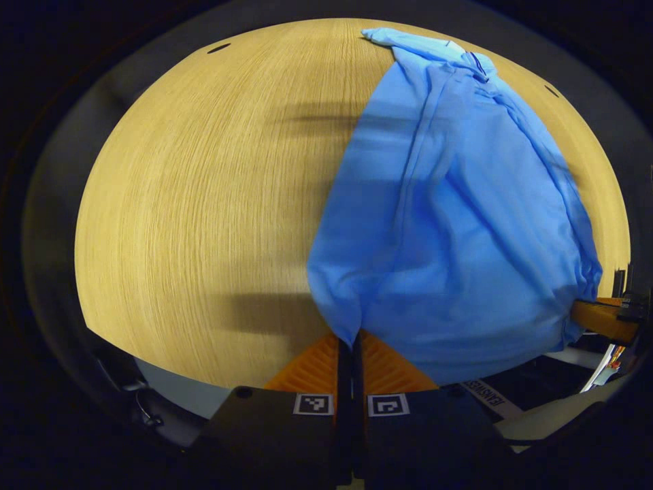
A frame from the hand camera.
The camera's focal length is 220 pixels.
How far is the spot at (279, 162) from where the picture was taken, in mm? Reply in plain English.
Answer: It's 152 mm away.
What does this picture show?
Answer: A wide-angle view of a light wooden table where orange-tipped grippers are holding a blue piece of fabric by its edges.
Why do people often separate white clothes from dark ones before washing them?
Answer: Dye from dark clothes can run and stain the white ones.
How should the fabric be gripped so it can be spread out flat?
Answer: Pinch two corners, pull gently apart
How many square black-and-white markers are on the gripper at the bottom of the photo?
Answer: There are two square markers.
